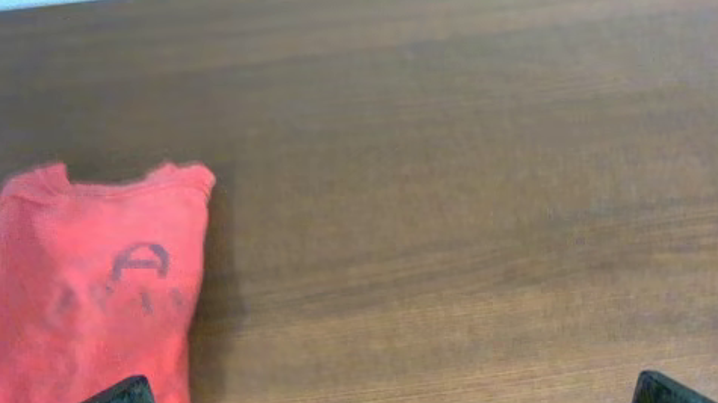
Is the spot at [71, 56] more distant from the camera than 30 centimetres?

Yes.

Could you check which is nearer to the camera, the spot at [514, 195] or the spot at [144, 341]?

The spot at [144, 341].

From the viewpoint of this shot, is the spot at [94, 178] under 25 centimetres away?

No.

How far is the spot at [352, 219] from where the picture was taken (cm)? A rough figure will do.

37 centimetres.

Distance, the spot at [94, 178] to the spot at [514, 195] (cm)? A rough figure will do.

34 centimetres.

